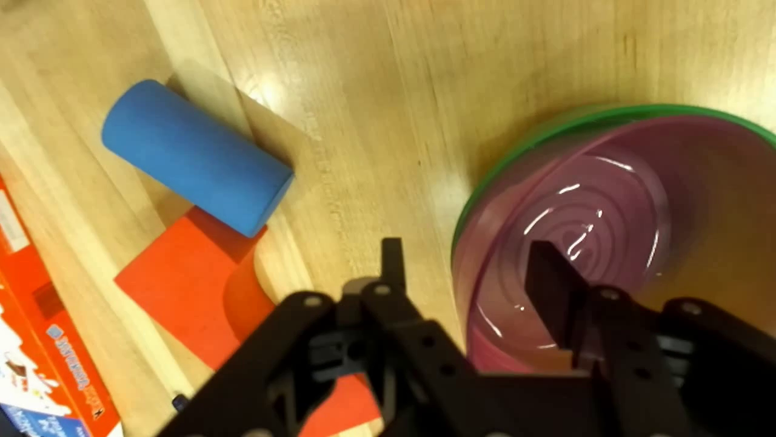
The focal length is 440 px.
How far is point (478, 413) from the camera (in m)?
0.072
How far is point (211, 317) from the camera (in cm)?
24.3
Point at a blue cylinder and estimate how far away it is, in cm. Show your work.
Location: (192, 153)
Opposite edges: (172, 190), (216, 121)
Span in the image = √((216 - 172)² + (190 - 121)²) = 82 px
Actual span ≈ 3.8 cm
Depth = focal length · actual span / span in the image = 440 · 3.8 / 82 = 20.4 cm
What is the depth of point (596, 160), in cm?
18.7
